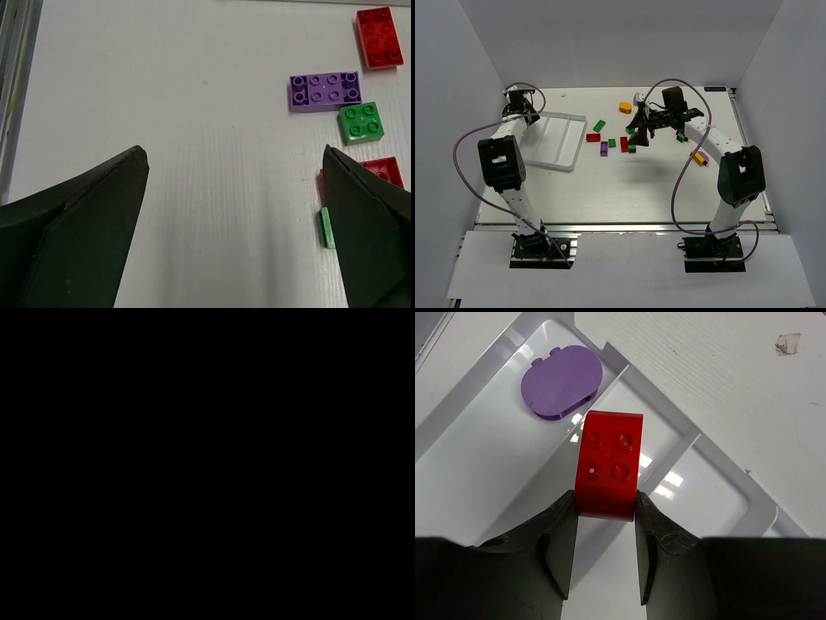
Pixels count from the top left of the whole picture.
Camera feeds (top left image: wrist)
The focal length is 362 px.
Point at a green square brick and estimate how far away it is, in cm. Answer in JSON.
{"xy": [360, 122], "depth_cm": 31.8}
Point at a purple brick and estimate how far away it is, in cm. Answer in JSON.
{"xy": [325, 91], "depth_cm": 33.1}
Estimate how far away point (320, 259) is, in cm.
30.2
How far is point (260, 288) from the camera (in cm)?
30.0
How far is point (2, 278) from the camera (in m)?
0.063
